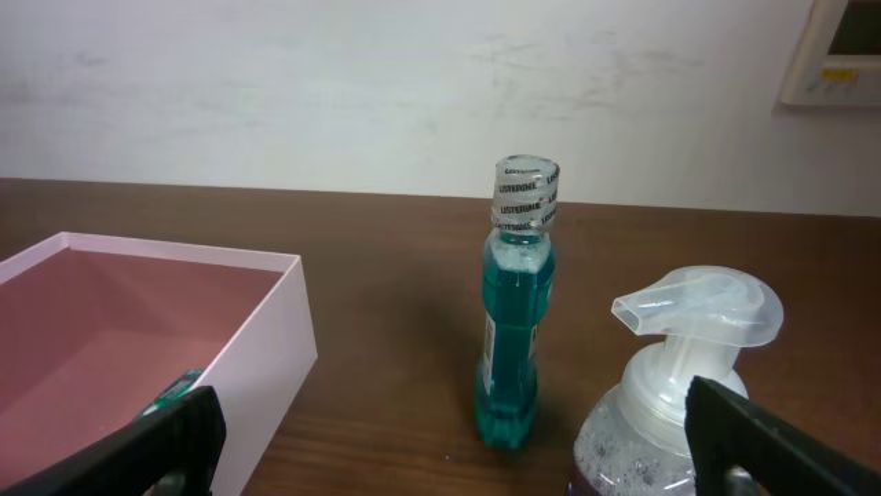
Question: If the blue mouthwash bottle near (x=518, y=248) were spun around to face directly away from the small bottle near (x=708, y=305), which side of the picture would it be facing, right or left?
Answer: left

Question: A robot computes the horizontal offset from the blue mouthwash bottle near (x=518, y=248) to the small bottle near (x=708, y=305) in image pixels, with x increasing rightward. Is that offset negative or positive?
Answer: positive

